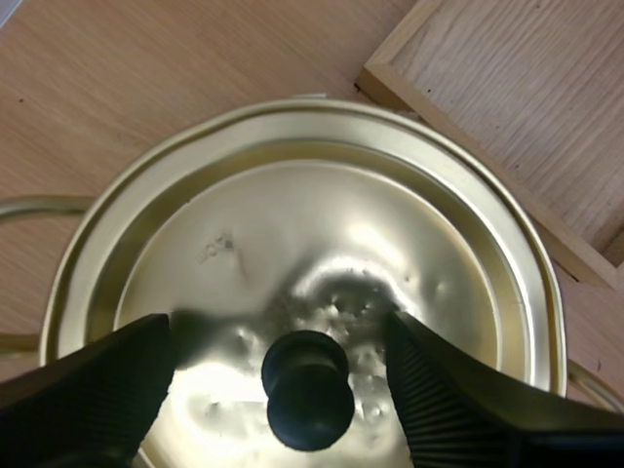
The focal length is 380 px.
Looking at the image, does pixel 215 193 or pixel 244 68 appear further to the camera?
pixel 244 68

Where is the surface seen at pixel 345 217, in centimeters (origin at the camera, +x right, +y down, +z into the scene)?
(0.9, -0.5, 12.4)

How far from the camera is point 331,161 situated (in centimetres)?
12.4

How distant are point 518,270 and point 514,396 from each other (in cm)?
7.1

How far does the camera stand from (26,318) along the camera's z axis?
19.1 cm

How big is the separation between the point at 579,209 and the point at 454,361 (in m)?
0.16

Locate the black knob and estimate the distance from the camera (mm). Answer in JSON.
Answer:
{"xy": [307, 391], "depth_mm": 96}

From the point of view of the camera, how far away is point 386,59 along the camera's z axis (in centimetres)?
16.7

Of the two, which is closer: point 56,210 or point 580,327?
point 56,210

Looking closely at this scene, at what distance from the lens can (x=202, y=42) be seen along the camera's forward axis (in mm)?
186

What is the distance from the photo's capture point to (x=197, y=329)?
0.12 metres

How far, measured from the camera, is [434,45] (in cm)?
18.2

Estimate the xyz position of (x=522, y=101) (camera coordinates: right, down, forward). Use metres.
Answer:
(0.101, -0.065, 0.187)

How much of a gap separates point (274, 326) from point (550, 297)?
0.300 ft

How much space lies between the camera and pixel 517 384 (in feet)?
0.23

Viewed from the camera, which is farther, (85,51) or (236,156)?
(85,51)

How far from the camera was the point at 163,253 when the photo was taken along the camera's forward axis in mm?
124

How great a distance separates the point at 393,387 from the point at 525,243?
0.211 feet
